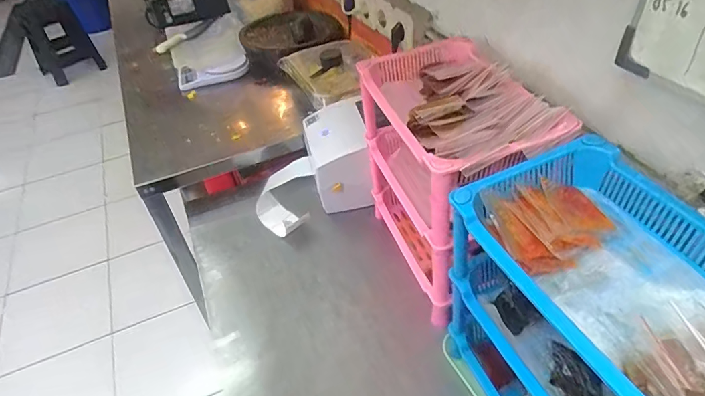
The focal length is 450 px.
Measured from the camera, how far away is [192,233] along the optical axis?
965 mm

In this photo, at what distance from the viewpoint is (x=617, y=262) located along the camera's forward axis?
460 millimetres

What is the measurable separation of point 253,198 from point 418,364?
1.616ft

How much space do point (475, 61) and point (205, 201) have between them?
0.656 m

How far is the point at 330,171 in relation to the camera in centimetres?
90.9

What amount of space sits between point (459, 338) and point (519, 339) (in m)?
0.131

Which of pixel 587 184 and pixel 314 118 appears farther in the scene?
pixel 314 118

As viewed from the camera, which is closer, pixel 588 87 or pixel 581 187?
pixel 581 187

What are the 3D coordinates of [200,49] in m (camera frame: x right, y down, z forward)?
(-0.458, -0.450, 1.372)

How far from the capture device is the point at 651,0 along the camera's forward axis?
0.479 meters

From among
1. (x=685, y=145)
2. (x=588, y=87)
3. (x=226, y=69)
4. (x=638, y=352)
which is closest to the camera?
(x=638, y=352)

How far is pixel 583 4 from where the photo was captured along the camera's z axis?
1.943 feet

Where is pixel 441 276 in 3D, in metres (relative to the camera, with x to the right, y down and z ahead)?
(0.135, 0.119, 0.690)

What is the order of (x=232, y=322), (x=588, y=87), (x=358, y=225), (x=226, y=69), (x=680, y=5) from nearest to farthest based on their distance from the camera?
(x=680, y=5) → (x=588, y=87) → (x=232, y=322) → (x=358, y=225) → (x=226, y=69)

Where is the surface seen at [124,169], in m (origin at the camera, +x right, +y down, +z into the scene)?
(-0.463, -0.058, 0.921)

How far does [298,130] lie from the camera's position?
1124mm

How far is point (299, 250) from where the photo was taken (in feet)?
2.987

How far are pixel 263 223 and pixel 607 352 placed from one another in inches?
26.98

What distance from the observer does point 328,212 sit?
0.966 metres

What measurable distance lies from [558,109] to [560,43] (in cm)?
14.4

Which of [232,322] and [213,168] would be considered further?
[213,168]

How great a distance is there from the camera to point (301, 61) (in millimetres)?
1202

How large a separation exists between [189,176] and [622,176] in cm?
84.5
